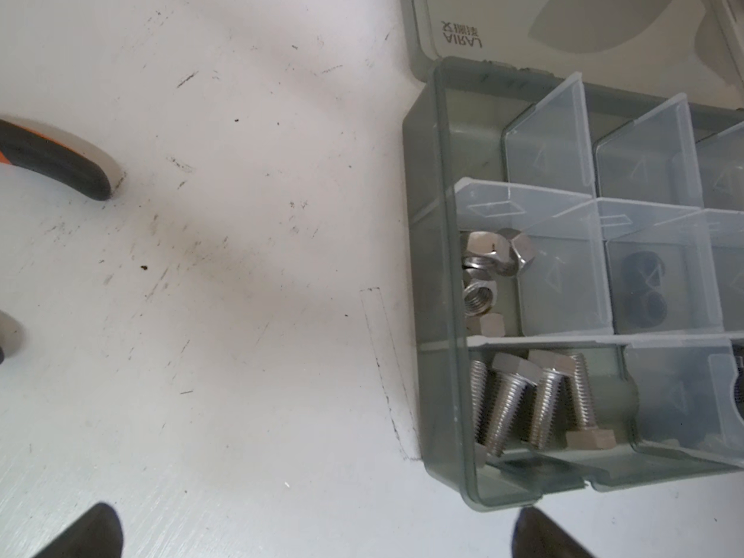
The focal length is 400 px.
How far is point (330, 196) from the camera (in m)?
0.220
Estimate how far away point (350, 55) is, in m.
0.236
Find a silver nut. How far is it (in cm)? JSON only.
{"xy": [479, 287], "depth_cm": 20.7}
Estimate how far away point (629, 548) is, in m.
0.235
